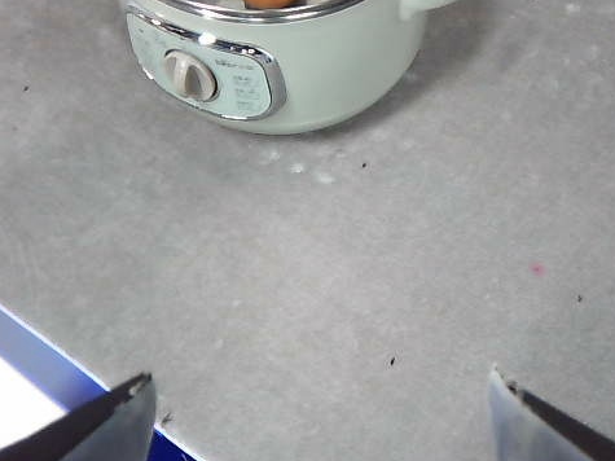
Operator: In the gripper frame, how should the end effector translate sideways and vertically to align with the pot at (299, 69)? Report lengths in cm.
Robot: 2.1 to the left, 5.9 up
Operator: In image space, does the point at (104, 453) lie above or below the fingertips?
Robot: below
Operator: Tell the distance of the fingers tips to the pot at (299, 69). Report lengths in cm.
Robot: 31.5
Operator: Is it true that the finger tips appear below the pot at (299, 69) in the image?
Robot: yes
